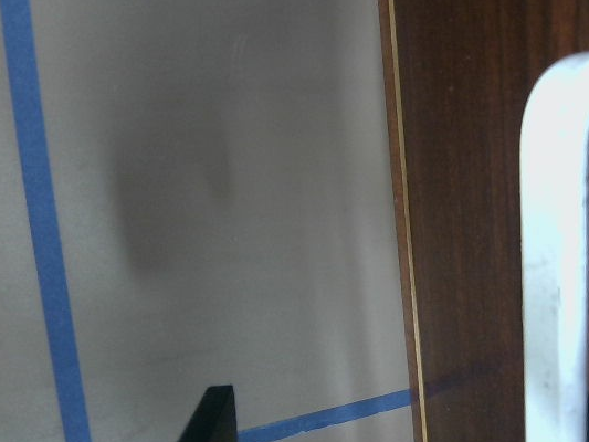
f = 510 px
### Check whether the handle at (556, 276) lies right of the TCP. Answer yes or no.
yes

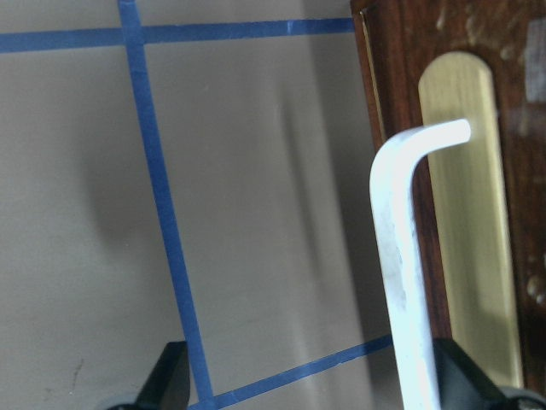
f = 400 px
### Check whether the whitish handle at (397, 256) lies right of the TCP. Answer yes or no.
yes

